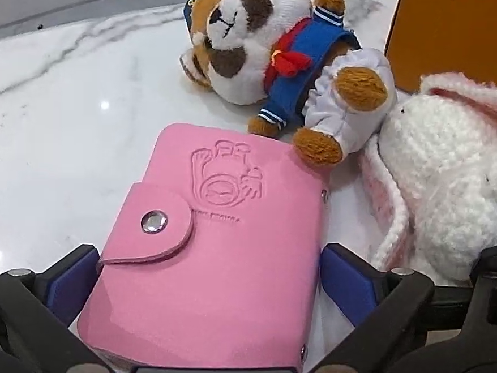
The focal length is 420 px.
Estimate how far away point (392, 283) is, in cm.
10.1
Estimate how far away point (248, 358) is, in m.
0.119
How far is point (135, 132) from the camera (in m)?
0.212
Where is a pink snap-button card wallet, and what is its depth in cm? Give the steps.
Location: (212, 248)
Opposite edges: (108, 236), (318, 272)
Span in pixels = sqrt((318 - 108)**2 + (272 - 236)**2) = 213 px
Physical span ~ 7.4 cm
Distance = focal length * physical span / span in pixels = 420 * 7.4 / 213 = 14.6 cm
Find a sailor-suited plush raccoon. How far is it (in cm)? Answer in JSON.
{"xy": [285, 50], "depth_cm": 17.5}
